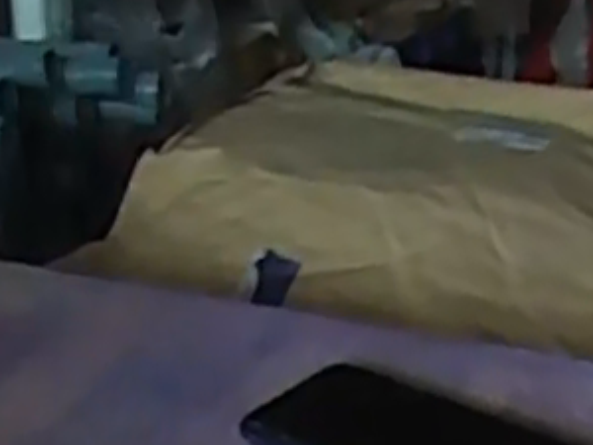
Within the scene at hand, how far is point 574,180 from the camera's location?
3.843 ft

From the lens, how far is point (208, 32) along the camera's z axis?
1.397 metres

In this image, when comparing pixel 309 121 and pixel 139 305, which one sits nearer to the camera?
pixel 139 305

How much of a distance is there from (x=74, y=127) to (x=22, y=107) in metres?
0.134

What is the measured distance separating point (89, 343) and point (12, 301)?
0.056 meters

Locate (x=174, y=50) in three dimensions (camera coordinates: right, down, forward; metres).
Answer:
(-0.127, -0.179, 1.345)

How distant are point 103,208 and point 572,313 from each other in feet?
1.366

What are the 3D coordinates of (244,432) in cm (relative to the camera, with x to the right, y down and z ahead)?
(-2.2, 8.8, 53.7)

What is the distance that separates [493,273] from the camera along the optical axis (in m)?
0.971

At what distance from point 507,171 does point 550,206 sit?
8.2 cm

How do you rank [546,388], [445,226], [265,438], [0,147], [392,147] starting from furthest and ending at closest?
[392,147] → [445,226] → [0,147] → [546,388] → [265,438]

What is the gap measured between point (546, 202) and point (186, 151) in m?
0.306

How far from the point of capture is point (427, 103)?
52.74 inches

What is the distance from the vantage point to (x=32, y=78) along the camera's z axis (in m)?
0.934

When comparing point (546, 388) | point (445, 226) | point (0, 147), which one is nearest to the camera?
point (546, 388)

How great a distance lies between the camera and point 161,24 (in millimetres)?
1355

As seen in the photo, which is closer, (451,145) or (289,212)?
(289,212)

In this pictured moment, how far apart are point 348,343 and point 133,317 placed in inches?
4.30

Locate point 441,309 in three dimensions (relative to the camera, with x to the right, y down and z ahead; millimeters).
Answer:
(107, 64, 936)

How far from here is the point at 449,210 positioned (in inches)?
39.35

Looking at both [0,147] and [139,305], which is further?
[0,147]

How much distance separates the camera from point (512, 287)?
0.965 meters

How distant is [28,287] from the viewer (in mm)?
669
